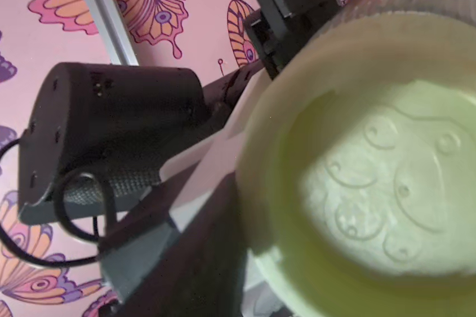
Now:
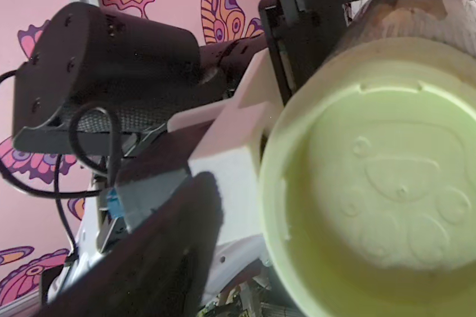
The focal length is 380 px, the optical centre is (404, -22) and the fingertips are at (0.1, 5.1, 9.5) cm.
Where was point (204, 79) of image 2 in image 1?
[211, 117]
